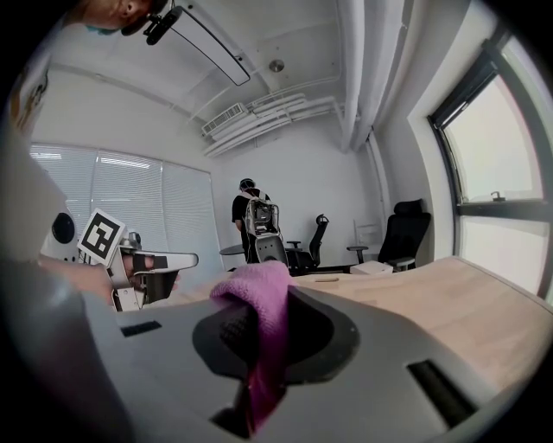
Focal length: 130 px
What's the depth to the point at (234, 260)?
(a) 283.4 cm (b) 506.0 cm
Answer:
(a) 283.4 cm
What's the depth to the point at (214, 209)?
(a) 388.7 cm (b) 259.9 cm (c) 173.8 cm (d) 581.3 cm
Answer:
(b) 259.9 cm
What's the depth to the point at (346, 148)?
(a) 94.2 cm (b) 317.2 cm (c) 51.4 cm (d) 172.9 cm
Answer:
(d) 172.9 cm
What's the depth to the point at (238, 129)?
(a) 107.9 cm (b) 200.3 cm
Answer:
(b) 200.3 cm
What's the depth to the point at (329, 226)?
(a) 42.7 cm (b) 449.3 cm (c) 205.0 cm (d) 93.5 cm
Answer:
(c) 205.0 cm
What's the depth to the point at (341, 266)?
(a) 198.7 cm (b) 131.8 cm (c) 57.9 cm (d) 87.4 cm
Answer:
(a) 198.7 cm
